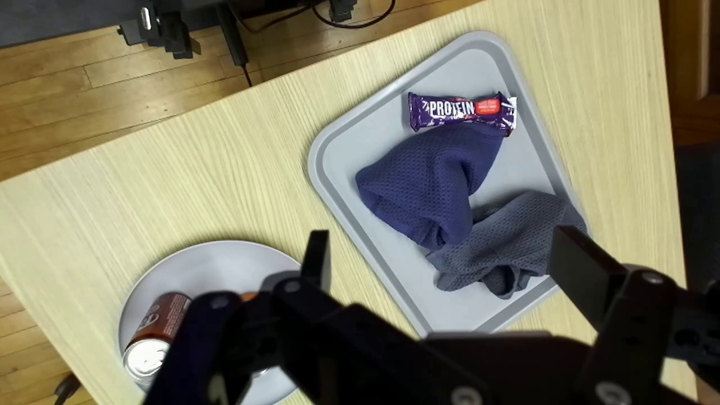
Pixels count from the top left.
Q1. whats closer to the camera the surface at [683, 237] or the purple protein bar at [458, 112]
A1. The purple protein bar at [458, 112].

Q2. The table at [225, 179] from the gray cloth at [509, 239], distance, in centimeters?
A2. 36.9 cm.

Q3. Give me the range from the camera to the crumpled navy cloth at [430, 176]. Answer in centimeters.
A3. 49.8 cm.

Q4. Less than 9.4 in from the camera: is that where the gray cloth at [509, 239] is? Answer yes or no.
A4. No.

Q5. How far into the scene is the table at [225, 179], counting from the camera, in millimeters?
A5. 502 mm.

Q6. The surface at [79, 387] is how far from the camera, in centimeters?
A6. 128.2 cm.

